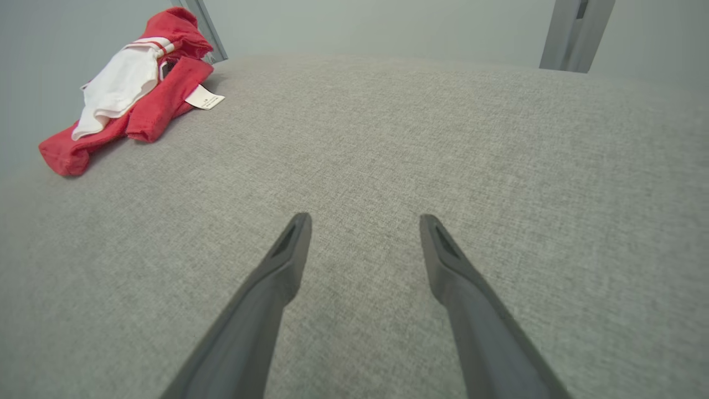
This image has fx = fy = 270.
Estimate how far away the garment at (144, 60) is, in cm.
30.7
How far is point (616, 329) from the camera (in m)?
0.085
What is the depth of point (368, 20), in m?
0.601
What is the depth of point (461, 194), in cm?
13.6
